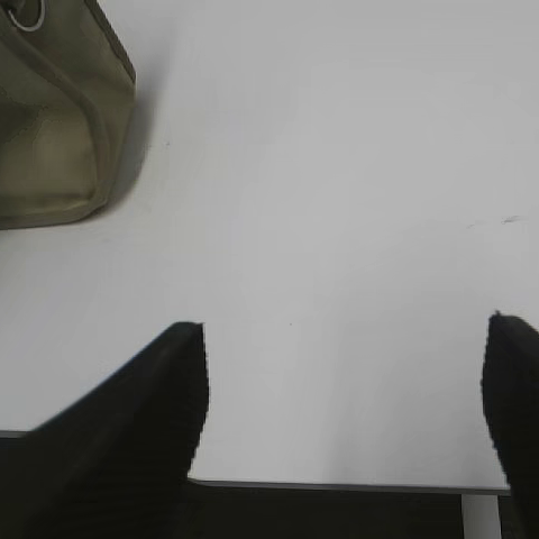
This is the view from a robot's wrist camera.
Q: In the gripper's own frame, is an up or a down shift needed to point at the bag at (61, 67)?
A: up
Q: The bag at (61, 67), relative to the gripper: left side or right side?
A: left
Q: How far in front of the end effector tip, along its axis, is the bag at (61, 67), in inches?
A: 11.7
